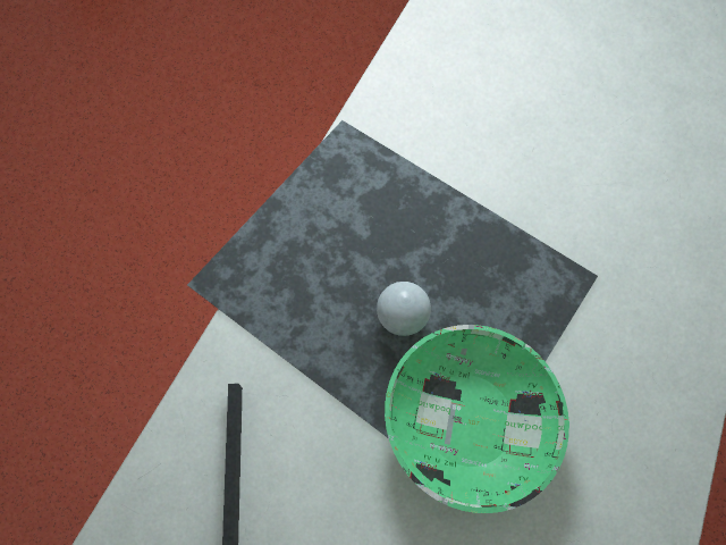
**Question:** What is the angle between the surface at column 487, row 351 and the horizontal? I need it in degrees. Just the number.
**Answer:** 45

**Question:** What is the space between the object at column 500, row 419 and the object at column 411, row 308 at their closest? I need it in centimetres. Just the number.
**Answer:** 1.5

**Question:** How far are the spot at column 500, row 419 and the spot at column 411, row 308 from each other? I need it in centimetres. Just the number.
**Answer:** 14.5

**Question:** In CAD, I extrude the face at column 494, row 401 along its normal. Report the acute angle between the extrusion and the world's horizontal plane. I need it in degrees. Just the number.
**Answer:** 90

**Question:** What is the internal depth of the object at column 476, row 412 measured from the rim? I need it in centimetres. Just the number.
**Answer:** 4.2

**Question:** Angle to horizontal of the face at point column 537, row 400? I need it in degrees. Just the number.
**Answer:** 45

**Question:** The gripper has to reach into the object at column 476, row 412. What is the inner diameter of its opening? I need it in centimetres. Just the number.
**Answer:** 16.4

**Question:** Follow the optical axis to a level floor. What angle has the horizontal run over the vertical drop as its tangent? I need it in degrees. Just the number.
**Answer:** 23

